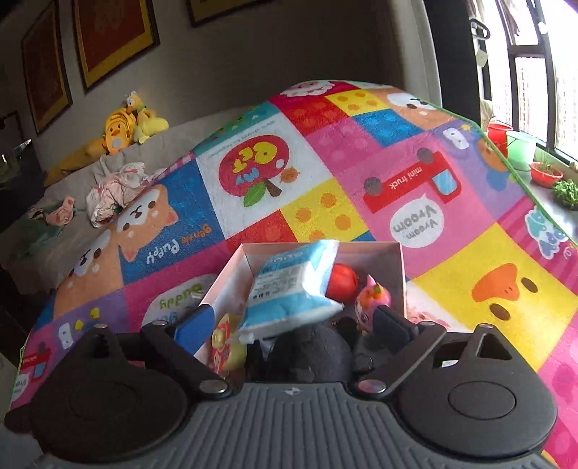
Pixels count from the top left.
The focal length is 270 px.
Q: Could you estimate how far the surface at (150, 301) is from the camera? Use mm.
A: It's roughly 371 millimetres from the lens.
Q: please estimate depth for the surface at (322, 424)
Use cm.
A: 4.5 centimetres from the camera.
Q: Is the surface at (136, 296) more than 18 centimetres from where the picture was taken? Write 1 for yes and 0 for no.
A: 1
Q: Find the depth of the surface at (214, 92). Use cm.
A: Maybe 111.3 centimetres.
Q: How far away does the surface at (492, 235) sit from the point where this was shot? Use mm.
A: Its depth is about 327 millimetres.
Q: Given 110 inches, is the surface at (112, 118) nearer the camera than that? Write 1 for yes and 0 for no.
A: 1
